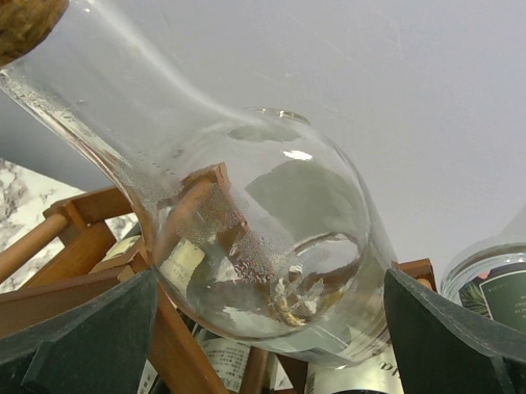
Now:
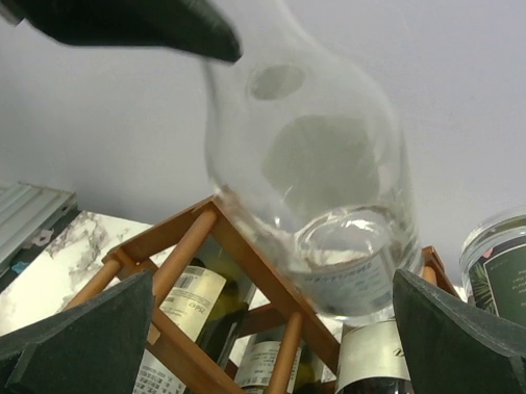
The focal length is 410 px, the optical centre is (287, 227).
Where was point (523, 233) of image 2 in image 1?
[521, 259]
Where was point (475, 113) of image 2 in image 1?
[441, 144]
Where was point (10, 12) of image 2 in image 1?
moved
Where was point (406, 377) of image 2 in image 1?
[393, 393]
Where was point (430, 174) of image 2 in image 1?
[388, 194]
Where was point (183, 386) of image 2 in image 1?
[152, 378]
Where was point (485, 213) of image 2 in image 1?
[428, 242]
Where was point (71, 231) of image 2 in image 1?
out of view
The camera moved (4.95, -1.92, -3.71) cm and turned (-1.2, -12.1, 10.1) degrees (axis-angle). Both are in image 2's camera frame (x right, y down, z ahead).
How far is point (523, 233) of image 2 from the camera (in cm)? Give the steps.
Match in image 1: (521, 259)
Lens distortion: small
Corrected for the turn = (521, 259) rotated by (1.2, 12.1, -10.1) degrees = (655, 198)
Shift in x = 655 - 523 = 132 px
Pixels from centre = 655 - 287 = 368 px
Depth = (focal length · move right - pixels from centre · move ahead) / shift = (410 · 4.95 - 368 · (-3.71)) / 132 = (2029.5 - (-1365.28)) / 132 = 3394.78 / 132 = 25.7 cm
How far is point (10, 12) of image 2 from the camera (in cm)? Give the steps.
Match in image 1: it moved, so can't triangulate
Depth ≈ 13.7 cm
